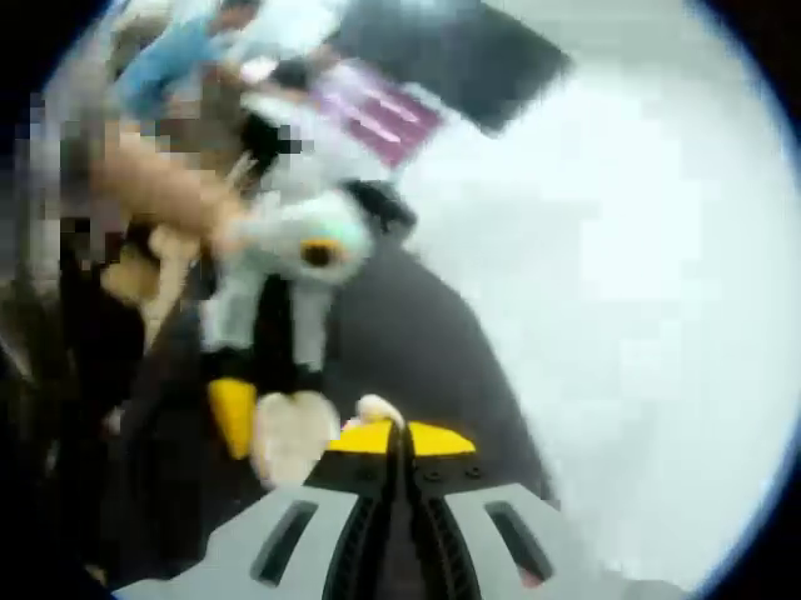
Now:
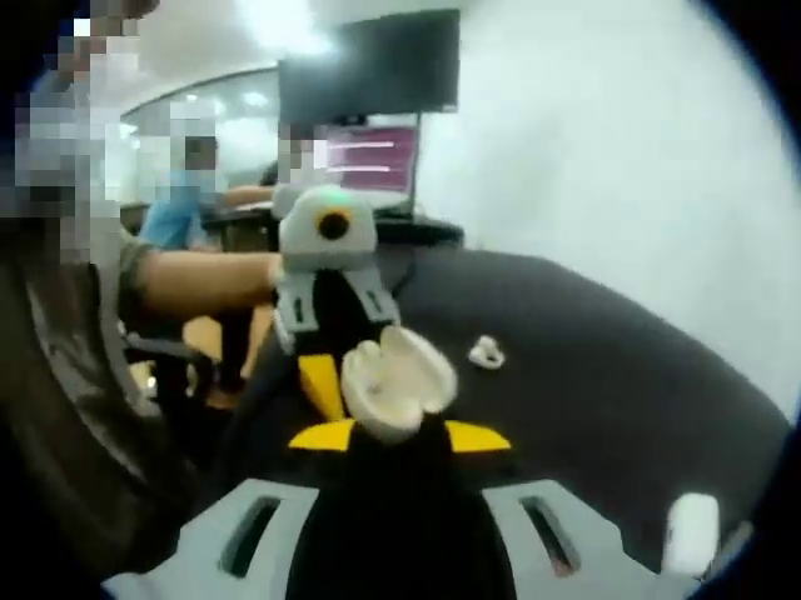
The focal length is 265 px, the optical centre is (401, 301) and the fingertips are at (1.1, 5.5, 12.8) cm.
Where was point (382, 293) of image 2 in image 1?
[317, 332]
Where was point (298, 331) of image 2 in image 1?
[231, 345]
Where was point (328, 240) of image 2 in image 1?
[305, 263]
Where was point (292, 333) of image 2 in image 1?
[224, 342]
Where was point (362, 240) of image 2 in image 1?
[336, 278]
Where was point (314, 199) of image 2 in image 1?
[319, 225]
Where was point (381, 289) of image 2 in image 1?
[318, 325]
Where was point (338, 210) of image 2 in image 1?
[334, 247]
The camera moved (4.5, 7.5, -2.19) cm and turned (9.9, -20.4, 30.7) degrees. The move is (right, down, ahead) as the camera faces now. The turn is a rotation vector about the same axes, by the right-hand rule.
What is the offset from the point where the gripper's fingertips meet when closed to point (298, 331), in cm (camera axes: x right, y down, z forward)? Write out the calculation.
Same point in image 1: (231, 345)
Lens distortion: too large to triangulate
Estimated depth ≈ 16.5 cm
Right of the camera ≈ -6.8 cm
Down from the camera ≈ 2.0 cm
From the fingertips = (right, down, depth) - fingertips = (-6.8, 2.0, 16.5) - (1.1, 5.5, 12.8) = (-7.9, -3.5, 3.7) cm
Between the fingers? no
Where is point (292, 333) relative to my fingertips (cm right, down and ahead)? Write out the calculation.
Same point in image 1: (224, 342)
Lens distortion: too large to triangulate
Estimated depth ≈ 16.3 cm
Right of the camera ≈ -7.2 cm
Down from the camera ≈ 2.1 cm
From the fingertips = (right, down, depth) - fingertips = (-7.2, 2.1, 16.3) - (1.1, 5.5, 12.8) = (-8.3, -3.4, 3.5) cm
Between the fingers? no
